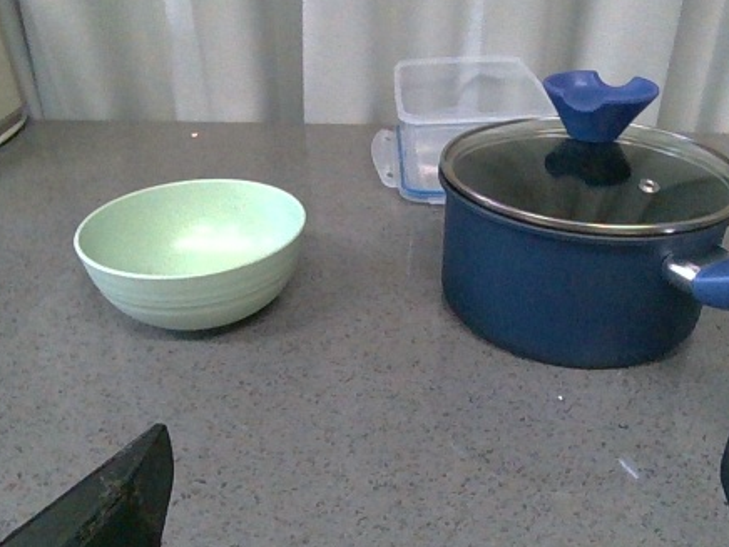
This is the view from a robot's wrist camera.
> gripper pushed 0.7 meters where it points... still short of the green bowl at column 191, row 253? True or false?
false
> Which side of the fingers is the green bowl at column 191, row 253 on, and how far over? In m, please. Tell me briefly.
Around 0.137 meters to the left.
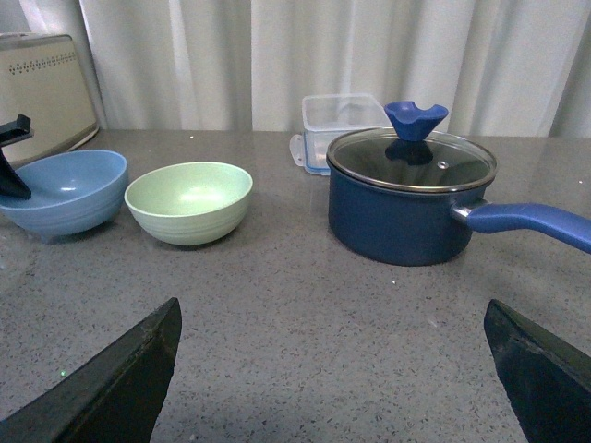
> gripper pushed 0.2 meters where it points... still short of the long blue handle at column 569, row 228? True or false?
false
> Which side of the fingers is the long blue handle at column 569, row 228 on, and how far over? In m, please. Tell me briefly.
Around 0.176 meters to the right.
